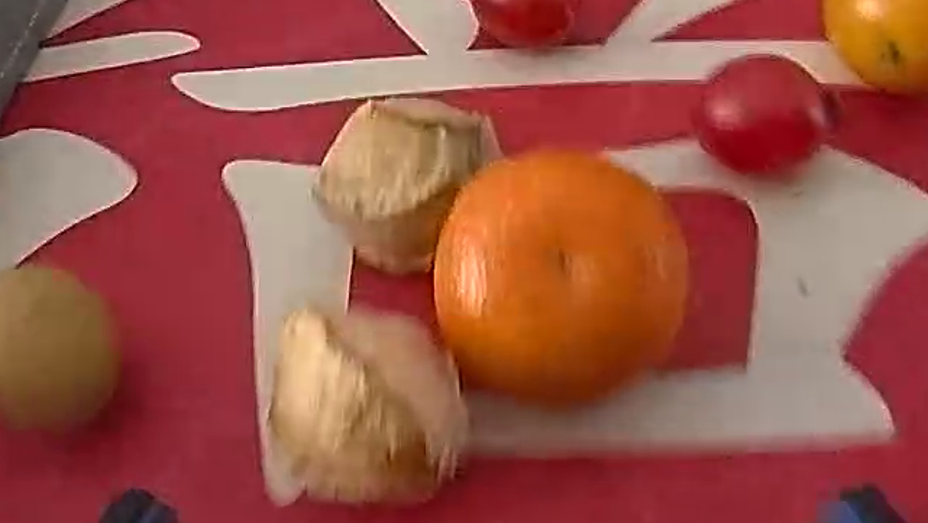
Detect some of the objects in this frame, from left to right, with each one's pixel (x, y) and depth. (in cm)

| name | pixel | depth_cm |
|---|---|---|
| beige dried fruit | [365, 406] | 10.6 |
| beige dried fruit | [390, 178] | 13.1 |
| red cherry tomato | [762, 115] | 14.3 |

